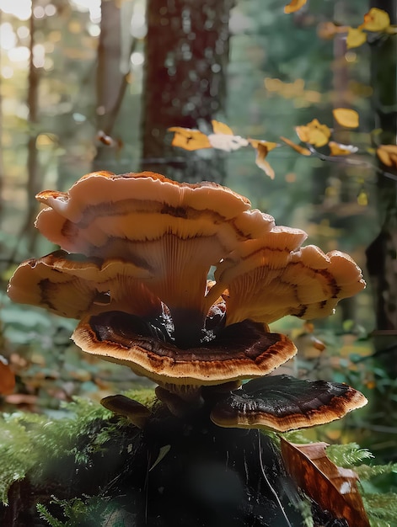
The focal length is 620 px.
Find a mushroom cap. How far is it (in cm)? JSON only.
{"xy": [170, 278], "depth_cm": 43.6}
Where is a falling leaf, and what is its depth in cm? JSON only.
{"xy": [189, 139], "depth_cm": 65.3}
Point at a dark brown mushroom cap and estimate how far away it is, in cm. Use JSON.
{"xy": [189, 361], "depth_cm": 38.6}
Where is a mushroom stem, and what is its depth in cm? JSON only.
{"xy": [180, 398], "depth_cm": 44.2}
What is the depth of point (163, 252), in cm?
41.5
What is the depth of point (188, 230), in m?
0.395
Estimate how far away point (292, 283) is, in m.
0.436
